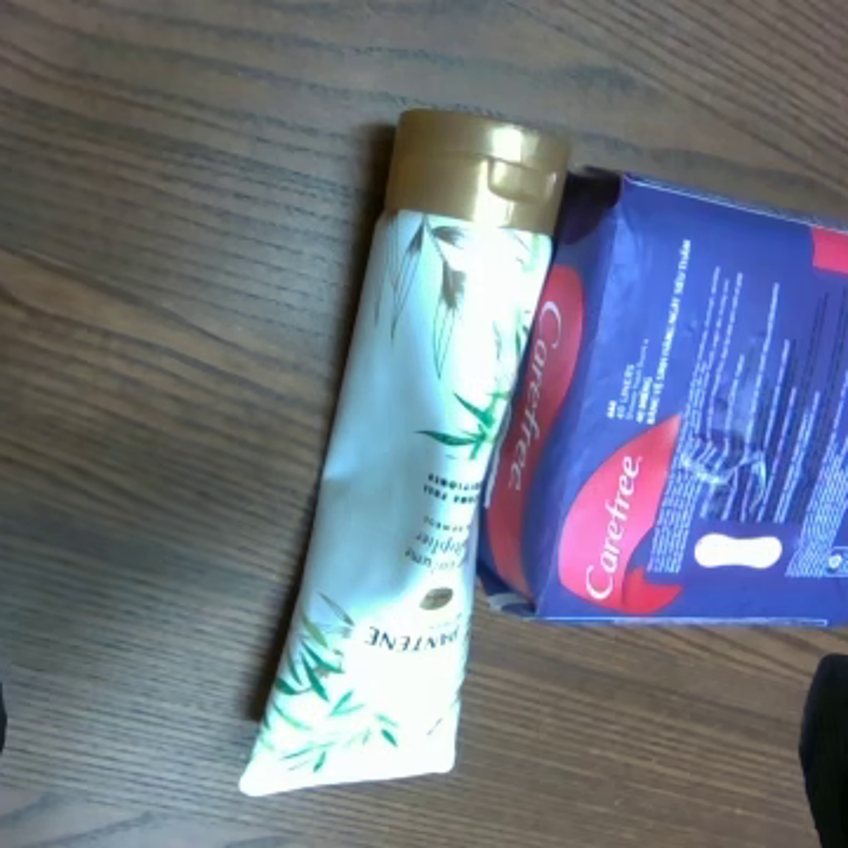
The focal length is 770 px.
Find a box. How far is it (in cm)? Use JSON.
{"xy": [689, 493], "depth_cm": 21.0}
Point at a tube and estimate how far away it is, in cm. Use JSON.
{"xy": [366, 698], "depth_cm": 22.8}
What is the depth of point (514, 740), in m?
0.284
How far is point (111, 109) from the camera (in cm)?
20.9
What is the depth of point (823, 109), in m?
0.261
